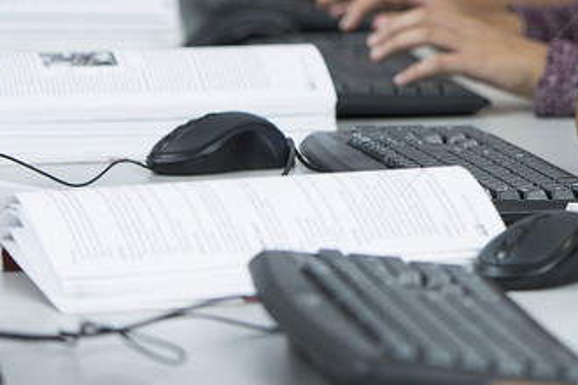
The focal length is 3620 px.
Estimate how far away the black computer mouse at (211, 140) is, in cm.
303.3
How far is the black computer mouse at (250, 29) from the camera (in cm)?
365.5
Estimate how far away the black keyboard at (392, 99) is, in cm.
333.6
